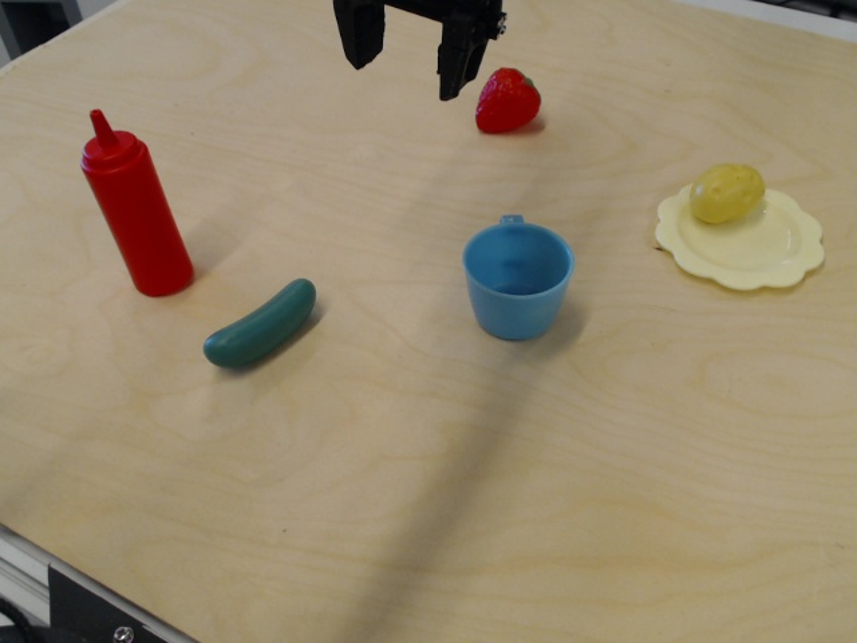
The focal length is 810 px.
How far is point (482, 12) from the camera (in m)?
0.392
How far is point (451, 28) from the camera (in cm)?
39.2
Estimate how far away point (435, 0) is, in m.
0.399
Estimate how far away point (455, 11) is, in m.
0.386
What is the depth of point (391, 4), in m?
0.413
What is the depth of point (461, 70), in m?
0.408
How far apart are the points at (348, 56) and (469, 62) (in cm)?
6.6
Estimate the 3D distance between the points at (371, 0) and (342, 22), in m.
0.020
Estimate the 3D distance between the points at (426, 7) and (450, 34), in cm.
2.2
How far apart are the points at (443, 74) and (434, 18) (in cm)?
2.7
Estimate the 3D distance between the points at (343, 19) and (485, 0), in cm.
7.8
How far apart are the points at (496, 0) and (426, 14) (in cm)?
3.9
